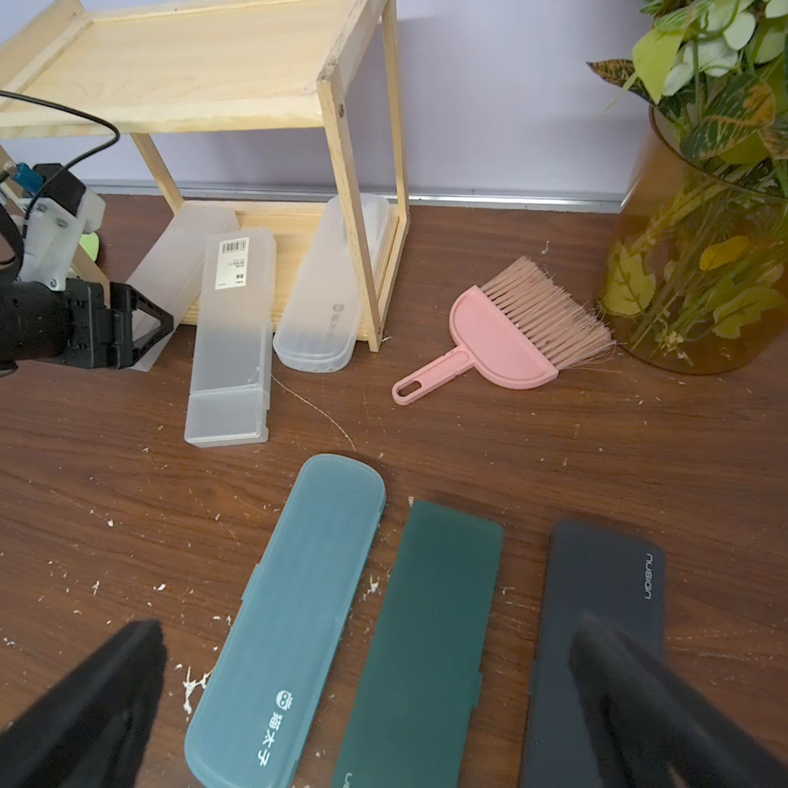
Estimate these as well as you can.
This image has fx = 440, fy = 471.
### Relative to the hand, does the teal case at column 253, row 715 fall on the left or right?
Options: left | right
left

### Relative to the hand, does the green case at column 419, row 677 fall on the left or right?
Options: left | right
right

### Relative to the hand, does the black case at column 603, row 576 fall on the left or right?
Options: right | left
right

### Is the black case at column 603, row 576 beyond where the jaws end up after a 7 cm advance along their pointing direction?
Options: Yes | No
Yes

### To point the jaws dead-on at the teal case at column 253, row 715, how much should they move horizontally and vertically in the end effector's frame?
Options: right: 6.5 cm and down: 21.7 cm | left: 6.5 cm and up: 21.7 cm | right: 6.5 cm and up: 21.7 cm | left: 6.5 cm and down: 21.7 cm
left: 6.5 cm and down: 21.7 cm

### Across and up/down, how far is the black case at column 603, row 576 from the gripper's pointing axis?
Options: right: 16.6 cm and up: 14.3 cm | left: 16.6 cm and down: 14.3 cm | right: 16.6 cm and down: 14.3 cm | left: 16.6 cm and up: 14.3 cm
right: 16.6 cm and down: 14.3 cm

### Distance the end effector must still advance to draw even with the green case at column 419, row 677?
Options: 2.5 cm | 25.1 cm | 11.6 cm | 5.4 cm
11.6 cm

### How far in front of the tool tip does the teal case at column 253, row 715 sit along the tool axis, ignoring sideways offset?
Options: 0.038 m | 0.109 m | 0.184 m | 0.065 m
0.109 m

